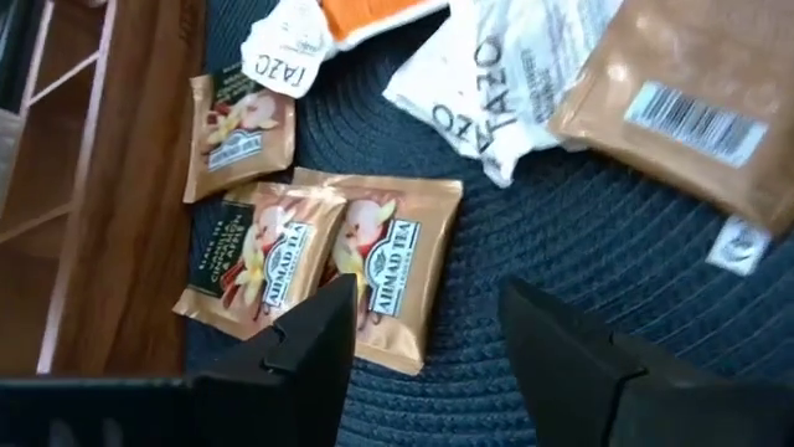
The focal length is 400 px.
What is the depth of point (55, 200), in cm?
20.0
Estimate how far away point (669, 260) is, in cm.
11.0
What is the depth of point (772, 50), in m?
0.105
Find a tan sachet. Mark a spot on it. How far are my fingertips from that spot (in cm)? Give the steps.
Where the fingertips would meet: pixel (437, 297), depth ~ 11.0 cm
Tan sachet: pixel (387, 268), depth ~ 14.2 cm
Forward = object depth - fingertip depth = 14.2 - 11.0 = 3.2 cm
Right of the fingertips ~ -1.4 cm
Down from the fingertips ~ -0.4 cm
Total distance = sqrt(forward**2 + right**2 + down**2) = sqrt(3.2**2 + (-1.4)**2 + (-0.4)**2) = 3.5 cm
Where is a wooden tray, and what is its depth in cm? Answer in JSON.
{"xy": [118, 186], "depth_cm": 17.1}
